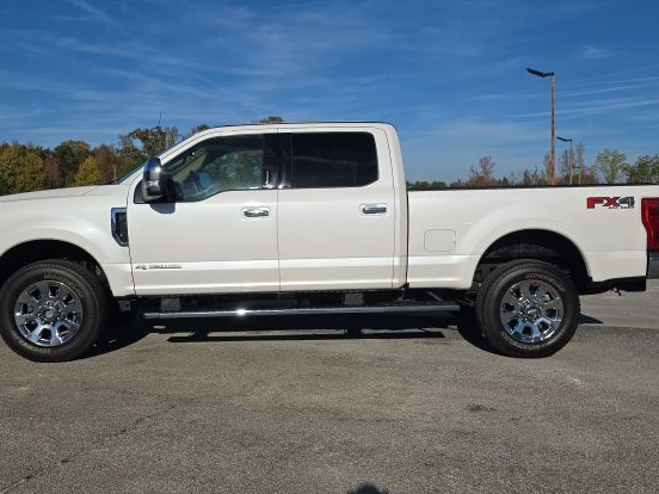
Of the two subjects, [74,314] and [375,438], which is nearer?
[375,438]

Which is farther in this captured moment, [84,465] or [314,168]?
[314,168]

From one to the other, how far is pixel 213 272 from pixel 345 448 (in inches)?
98.1

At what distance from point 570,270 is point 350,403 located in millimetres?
3024

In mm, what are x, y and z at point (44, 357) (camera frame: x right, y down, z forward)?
(-2604, 1010, 5913)

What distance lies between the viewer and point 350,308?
607 centimetres

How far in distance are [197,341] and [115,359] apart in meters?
0.93

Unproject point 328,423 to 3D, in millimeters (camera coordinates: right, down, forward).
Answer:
(-5, 1185, 4381)

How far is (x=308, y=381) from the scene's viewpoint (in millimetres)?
5363

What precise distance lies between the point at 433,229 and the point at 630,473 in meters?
2.89

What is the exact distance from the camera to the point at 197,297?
608cm

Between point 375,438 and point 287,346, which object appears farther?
point 287,346

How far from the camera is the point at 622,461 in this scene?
12.3ft

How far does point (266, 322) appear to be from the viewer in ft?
25.1

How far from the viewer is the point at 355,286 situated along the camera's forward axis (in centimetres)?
607

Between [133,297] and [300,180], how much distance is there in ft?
6.23

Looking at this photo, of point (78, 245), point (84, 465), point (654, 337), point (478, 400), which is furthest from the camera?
point (654, 337)

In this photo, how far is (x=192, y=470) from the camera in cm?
363

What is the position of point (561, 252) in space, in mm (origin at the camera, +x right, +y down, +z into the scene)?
(2264, 52, 6398)

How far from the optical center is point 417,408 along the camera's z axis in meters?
4.68

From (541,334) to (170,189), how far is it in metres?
3.67

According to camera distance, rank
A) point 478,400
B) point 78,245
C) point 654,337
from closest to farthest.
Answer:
1. point 478,400
2. point 78,245
3. point 654,337

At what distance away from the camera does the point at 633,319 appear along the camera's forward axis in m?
8.44
